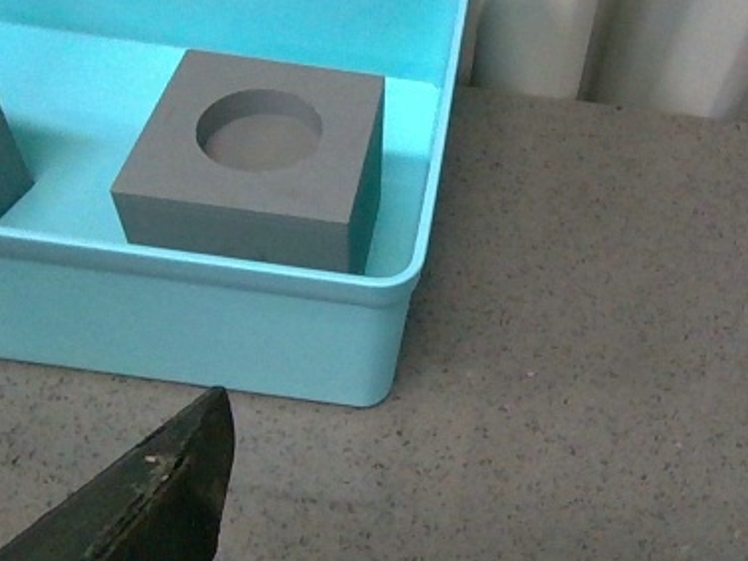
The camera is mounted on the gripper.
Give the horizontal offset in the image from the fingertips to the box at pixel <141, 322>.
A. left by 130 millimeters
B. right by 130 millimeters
A. left by 130 millimeters
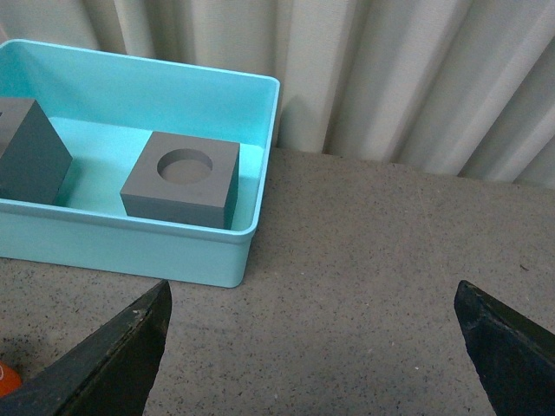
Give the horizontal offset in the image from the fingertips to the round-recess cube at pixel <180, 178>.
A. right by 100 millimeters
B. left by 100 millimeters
B. left by 100 millimeters
